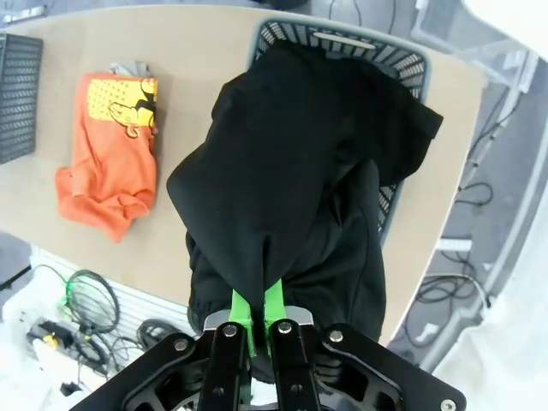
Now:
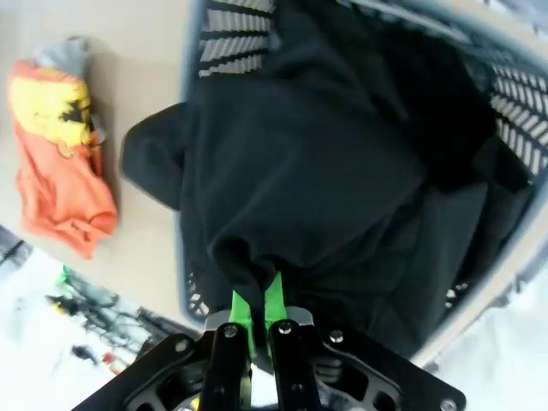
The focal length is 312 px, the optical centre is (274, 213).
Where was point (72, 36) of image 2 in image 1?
[136, 60]
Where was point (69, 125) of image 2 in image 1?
[143, 110]
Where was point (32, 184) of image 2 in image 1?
[87, 166]
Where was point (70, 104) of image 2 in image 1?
[146, 96]
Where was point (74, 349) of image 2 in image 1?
[64, 387]
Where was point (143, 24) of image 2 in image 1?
[195, 56]
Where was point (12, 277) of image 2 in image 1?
[15, 295]
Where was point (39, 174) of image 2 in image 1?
[96, 157]
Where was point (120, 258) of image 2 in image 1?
[145, 242]
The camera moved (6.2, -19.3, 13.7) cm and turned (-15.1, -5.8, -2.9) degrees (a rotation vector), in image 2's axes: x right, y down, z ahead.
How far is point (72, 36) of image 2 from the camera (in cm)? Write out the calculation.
Match in image 1: (136, 60)
Lens distortion: too large to triangulate
Estimated depth ~ 28.3 cm
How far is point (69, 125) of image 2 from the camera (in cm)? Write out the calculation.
Match in image 1: (143, 110)
Lens distortion: too large to triangulate
Estimated depth ~ 27.2 cm
